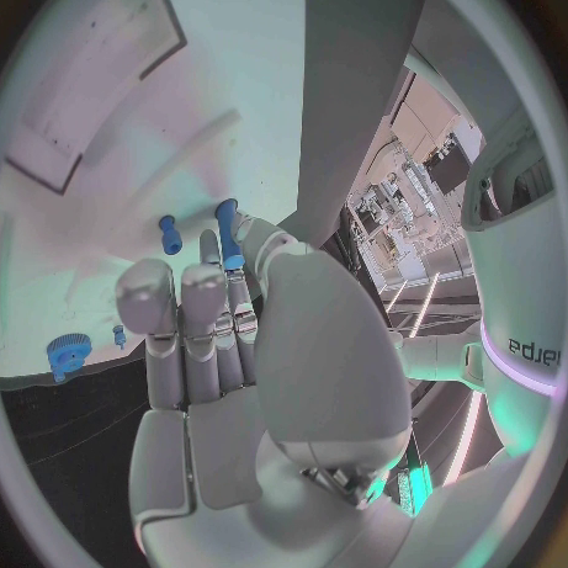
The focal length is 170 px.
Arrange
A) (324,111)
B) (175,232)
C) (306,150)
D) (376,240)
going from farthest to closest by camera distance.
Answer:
(376,240), (306,150), (324,111), (175,232)

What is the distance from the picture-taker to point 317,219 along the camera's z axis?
356 millimetres

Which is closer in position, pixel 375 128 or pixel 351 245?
pixel 375 128

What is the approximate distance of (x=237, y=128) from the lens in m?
0.086

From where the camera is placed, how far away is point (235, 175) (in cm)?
11.7

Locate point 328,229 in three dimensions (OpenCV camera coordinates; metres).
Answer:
(0.142, -0.138, 0.510)

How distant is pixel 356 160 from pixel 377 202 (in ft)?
11.580

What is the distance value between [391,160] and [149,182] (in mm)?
2551

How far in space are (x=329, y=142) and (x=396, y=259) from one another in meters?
3.833

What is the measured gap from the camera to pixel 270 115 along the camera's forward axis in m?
0.092

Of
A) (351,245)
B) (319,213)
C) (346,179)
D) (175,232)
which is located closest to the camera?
(175,232)

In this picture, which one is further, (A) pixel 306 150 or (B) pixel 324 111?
(A) pixel 306 150

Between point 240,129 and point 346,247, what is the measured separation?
65.8 centimetres

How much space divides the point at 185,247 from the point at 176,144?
84 millimetres

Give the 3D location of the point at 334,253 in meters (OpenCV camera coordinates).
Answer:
(0.224, -0.109, 0.714)

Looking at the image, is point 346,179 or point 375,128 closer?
point 375,128

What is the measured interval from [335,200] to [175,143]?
0.326 m

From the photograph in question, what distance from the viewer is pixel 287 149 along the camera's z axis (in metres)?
0.130

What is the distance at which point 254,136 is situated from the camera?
3.88 inches

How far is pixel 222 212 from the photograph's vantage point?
0.403 feet

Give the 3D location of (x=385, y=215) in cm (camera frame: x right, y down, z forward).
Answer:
(209.4, -113.3, 297.6)

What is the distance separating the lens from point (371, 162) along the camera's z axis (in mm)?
1823

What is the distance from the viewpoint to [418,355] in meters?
0.323
